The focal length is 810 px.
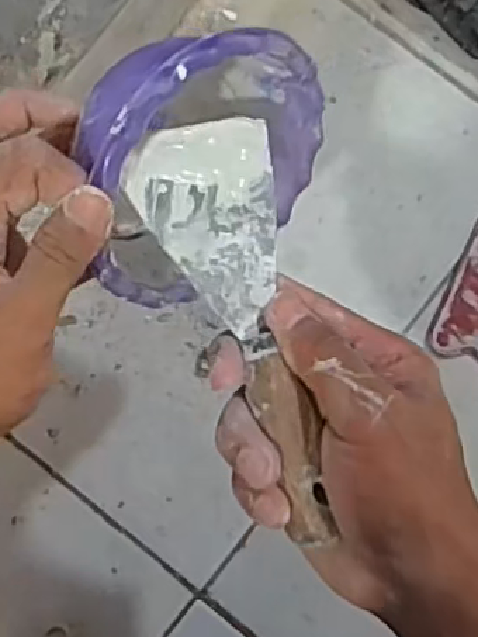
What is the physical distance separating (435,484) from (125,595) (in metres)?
0.350

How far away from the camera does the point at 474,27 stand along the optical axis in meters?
0.583

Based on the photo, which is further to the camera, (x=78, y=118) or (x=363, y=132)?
(x=363, y=132)

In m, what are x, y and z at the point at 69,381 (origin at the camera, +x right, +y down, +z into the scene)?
(-0.121, 0.045, 0.584)

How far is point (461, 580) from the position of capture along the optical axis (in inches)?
10.84

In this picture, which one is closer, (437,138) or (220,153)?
(220,153)

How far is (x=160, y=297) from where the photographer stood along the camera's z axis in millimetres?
370

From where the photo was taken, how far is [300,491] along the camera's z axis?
0.295 metres

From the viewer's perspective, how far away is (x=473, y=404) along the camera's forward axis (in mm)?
571

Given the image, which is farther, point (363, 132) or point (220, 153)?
point (363, 132)

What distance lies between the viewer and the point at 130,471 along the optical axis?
0.576 meters

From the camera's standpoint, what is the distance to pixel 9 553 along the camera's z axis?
57.3 centimetres

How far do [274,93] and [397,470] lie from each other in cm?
19.3

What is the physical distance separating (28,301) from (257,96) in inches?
6.23

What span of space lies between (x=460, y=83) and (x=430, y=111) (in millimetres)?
32

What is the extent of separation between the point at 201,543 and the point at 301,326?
304 millimetres

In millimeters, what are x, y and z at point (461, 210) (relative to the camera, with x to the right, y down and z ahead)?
(162, -78, 587)

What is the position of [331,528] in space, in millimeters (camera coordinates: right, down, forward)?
(33, 76, 293)

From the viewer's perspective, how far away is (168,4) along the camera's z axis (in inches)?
22.60

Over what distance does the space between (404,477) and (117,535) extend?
0.341 meters

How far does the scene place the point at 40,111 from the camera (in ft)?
1.116
